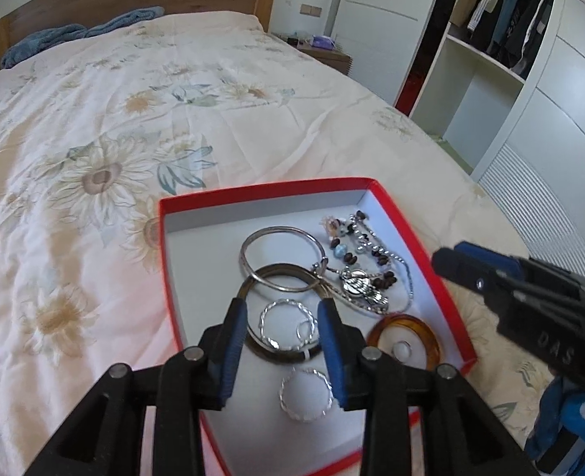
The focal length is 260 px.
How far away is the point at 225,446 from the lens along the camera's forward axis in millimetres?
117

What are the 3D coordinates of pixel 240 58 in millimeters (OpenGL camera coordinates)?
(-136, 484, -562)

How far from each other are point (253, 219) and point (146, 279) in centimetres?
10.4

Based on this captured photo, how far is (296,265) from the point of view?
0.199 metres

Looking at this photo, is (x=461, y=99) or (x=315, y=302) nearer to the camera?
(x=315, y=302)

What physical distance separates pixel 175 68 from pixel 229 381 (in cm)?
63.8

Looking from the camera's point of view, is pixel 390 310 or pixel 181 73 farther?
pixel 181 73

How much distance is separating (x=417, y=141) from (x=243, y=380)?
1.392 ft

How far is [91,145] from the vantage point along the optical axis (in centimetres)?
24.4

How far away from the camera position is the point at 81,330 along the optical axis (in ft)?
0.441

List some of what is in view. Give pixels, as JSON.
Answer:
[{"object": "beaded bracelet", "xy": [365, 249]}, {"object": "dark bangle", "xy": [254, 345]}, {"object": "small ring", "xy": [401, 348]}, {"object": "silver bangle", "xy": [251, 244]}, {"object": "blue blanket", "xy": [56, 37]}, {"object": "open wardrobe", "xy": [495, 40]}]

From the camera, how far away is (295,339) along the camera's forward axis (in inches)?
6.79

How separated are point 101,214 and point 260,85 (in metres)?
0.381

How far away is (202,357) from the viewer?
2.84 inches

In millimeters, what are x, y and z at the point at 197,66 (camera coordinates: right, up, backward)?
(-221, 406, -478)

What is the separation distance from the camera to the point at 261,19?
47.26 inches

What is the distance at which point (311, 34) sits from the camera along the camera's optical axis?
4.872 ft

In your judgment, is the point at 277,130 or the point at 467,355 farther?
the point at 277,130
